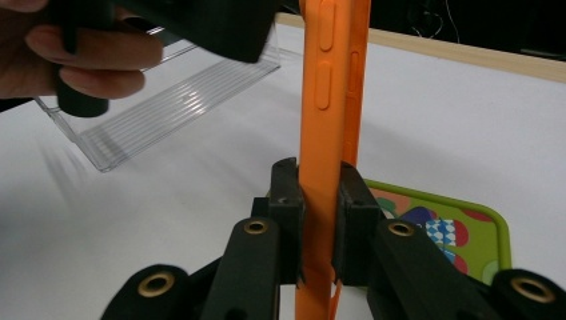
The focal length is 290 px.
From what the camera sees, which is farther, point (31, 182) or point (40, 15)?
point (31, 182)

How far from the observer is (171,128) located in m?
0.315

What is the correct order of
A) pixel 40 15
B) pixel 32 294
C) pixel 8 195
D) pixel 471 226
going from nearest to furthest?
pixel 40 15 < pixel 471 226 < pixel 32 294 < pixel 8 195

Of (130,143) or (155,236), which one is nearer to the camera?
(155,236)

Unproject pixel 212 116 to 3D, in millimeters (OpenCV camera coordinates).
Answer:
(-77, -48, 321)

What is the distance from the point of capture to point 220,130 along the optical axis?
0.986 ft

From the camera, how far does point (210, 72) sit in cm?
40.6

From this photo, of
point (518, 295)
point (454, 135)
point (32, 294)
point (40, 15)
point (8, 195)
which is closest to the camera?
point (518, 295)

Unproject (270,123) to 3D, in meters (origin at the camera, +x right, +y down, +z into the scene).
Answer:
(-0.013, -0.037, 0.296)

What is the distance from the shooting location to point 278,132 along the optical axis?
28.3cm

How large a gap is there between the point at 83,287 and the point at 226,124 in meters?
0.182

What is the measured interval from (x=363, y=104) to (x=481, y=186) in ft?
0.436

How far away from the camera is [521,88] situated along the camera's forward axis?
11.00 inches

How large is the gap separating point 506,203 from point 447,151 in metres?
0.057

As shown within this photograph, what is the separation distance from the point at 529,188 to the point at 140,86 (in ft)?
0.840

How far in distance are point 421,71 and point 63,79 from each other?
0.331 metres

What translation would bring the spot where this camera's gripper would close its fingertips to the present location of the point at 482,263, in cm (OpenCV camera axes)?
(10.0, 5.0, 4.5)

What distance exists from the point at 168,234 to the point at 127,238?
3.3 cm

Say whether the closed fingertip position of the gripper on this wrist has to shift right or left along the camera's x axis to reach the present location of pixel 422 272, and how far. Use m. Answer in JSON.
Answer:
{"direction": "right", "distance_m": 0.017}

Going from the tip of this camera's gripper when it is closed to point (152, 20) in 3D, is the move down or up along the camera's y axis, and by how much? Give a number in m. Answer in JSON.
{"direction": "up", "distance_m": 0.037}

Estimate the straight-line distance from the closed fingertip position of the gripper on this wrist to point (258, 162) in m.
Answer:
0.147

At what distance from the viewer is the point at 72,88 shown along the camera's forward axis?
0.469 feet

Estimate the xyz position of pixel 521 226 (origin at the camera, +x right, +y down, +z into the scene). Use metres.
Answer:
(0.149, 0.042, 0.180)

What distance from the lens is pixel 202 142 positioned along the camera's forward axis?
0.290 m

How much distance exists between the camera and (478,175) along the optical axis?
0.213m

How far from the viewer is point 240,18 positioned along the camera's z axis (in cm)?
5.9
